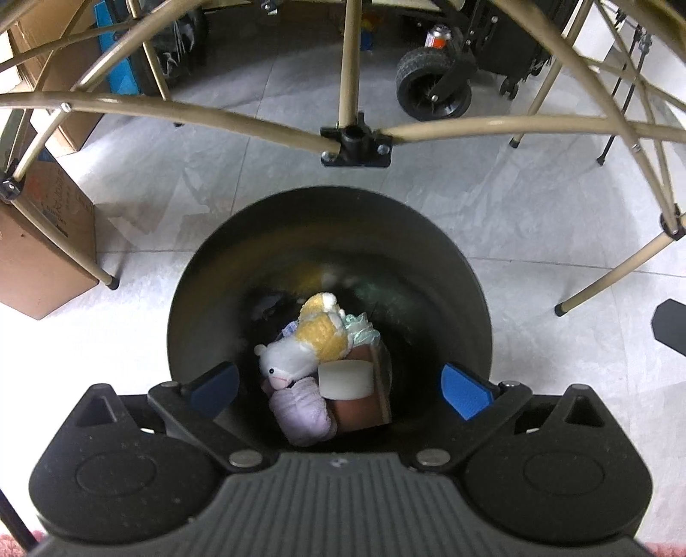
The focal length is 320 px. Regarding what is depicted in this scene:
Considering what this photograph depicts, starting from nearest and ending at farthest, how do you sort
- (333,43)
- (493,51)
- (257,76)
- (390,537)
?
1. (390,537)
2. (493,51)
3. (257,76)
4. (333,43)

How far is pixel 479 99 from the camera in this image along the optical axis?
72.2 centimetres

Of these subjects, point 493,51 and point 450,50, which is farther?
point 493,51

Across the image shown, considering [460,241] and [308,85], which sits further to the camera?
[308,85]

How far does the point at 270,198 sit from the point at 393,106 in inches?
23.81

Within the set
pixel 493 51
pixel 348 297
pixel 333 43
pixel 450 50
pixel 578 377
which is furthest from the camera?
pixel 333 43

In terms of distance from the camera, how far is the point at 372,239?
0.928 feet

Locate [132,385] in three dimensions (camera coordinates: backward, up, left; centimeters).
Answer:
(-42.5, -16.2, 34.3)

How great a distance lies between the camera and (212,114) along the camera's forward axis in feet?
0.56

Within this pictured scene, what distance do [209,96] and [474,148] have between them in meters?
0.67

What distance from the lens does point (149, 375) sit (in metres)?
0.43

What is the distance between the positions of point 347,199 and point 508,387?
0.622ft

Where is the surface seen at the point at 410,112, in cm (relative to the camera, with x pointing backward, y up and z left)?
(-63.6, 39.2, -15.4)

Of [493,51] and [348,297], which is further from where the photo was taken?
[493,51]

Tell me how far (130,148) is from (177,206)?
28.3cm

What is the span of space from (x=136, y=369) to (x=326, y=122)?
61.7 cm

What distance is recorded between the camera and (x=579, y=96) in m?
0.84

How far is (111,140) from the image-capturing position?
62.5 centimetres

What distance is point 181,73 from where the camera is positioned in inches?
21.16

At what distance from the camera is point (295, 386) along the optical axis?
35.8 cm

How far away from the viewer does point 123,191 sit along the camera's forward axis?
22.09 inches

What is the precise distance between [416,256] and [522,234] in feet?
1.39

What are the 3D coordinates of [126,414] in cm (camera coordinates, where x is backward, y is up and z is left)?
(-6.6, -3.4, 5.8)
